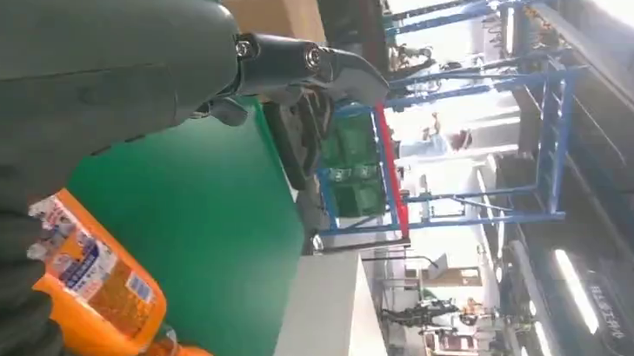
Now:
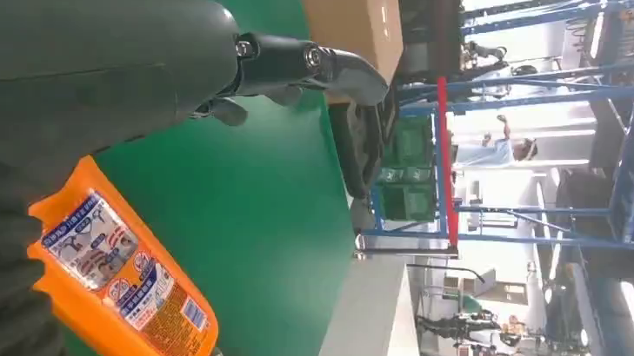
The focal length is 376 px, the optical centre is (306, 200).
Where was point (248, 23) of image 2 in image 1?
hidden
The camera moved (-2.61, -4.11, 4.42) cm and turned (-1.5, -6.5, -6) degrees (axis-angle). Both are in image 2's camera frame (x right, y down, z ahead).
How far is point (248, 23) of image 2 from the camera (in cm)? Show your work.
Match in image 1: hidden, so can't triangulate
Estimated depth ≈ 51.4 cm
